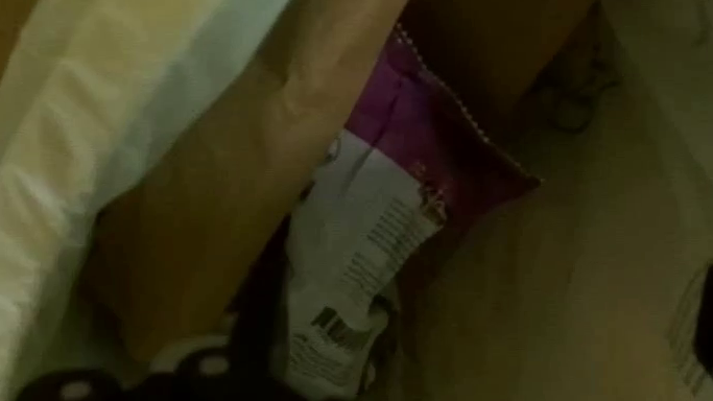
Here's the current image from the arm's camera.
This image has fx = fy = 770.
Q1. Find a brown sheet. Give the pixel, then the depth in metres.
A1. (215, 214), 0.208 m

Q2. Please report the distance between the lens and the surface at (621, 59). [metres] Use a full sentence.
A2. In this image, the depth of the surface at (621, 59) is roughly 0.256 m.

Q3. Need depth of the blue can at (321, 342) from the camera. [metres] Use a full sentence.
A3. I'd need a view that shows the blue can, and this one doesn't.

Q4. Is the surface at (79, 251) at less than 0.2 m from the camera? Write 1 for yes and 0 for no.
A4. 1

